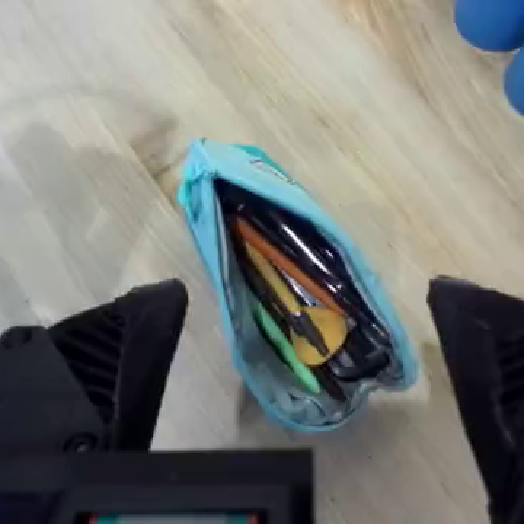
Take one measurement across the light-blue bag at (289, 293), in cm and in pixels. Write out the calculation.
True span ≈ 21.7 cm
Endpoints: (206, 140), (354, 410)
Span in pixels = √((354 − 206)² + (410 − 140)²) = 308 px
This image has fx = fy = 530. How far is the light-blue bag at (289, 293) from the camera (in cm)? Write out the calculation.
Depth = focal length × true span ÷ span in pixels = 530 × 21.7 ÷ 308 = 37.3 cm
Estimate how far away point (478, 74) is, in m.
0.46
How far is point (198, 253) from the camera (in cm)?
42.9
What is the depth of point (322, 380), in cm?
37.8
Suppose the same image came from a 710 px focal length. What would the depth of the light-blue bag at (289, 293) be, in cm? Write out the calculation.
Depth = focal length × true span ÷ span in pixels = 710 × 21.7 ÷ 308 = 50.0 cm
